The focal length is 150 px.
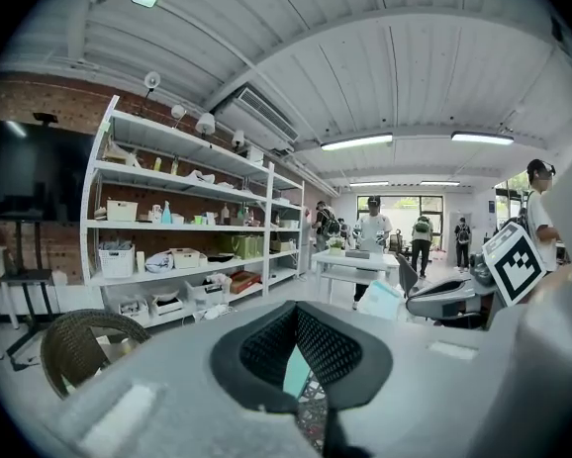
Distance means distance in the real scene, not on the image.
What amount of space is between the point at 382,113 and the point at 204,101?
2.687m

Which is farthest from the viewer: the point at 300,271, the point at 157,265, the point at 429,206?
the point at 429,206

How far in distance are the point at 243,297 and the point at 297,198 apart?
272.8cm

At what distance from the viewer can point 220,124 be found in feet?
5.923

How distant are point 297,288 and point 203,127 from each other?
8.650 feet

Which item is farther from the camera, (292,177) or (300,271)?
(292,177)

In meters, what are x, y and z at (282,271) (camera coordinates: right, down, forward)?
(-0.069, 0.820, 2.811)

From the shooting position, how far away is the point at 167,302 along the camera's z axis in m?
1.143

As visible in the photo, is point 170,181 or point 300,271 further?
point 300,271

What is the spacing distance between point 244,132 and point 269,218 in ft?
4.840

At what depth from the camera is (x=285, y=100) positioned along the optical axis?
153.2 centimetres

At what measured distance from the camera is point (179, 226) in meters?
1.184

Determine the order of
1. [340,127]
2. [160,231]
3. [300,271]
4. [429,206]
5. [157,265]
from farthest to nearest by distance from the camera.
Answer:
1. [429,206]
2. [300,271]
3. [340,127]
4. [160,231]
5. [157,265]

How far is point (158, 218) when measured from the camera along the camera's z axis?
106.0cm

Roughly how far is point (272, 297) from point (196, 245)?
130.7cm

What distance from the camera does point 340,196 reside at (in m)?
5.854

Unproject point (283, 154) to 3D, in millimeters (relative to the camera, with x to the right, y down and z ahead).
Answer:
(-60, -1581, 2992)

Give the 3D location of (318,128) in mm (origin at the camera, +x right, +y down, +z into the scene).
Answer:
(569, -1832, 2373)

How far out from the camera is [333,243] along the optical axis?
1.513m

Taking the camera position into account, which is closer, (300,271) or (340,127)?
(340,127)

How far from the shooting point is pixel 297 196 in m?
3.849

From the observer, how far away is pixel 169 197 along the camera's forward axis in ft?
5.076

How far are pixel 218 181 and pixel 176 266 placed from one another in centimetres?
136.6
